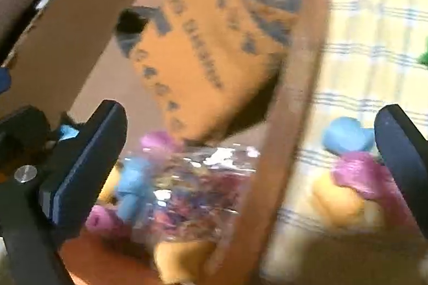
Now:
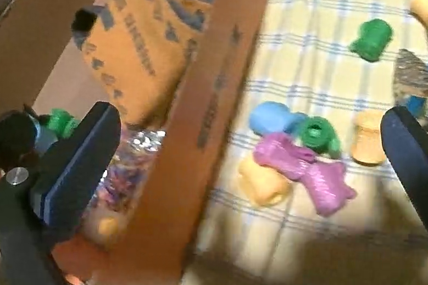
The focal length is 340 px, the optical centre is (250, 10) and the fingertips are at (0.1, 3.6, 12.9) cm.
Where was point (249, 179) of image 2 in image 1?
[323, 200]
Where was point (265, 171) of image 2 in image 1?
[342, 191]
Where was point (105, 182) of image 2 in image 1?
[165, 205]
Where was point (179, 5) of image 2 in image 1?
[258, 14]
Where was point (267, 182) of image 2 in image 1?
[343, 203]
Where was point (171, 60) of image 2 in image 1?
[245, 74]
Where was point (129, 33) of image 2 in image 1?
[190, 41]
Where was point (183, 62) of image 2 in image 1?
[262, 77]
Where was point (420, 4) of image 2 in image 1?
out of view
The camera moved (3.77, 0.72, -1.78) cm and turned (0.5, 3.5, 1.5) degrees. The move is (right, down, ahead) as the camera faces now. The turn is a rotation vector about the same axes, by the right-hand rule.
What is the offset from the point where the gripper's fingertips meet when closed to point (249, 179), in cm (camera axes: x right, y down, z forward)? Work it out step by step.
In image 1: (323, 200)
Lens distortion: too large to triangulate
Depth ≈ 19.8 cm
Right of the camera ≈ -0.1 cm
Down from the camera ≈ 10.8 cm
From the fingertips = (right, down, depth) - fingertips = (-0.1, 10.8, 19.8) - (0.1, 3.6, 12.9) = (-0.2, 7.2, 6.9) cm
Would closing now pinch that exact spot? no
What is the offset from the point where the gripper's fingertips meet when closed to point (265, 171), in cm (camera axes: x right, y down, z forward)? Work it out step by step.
In image 1: (342, 191)
Lens distortion: too large to triangulate
Depth ≈ 19.4 cm
Right of the camera ≈ 0.9 cm
Down from the camera ≈ 10.0 cm
From the fingertips = (right, down, depth) - fingertips = (0.9, 10.0, 19.4) - (0.1, 3.6, 12.9) = (0.8, 6.4, 6.5) cm
Would closing now pinch that exact spot? no
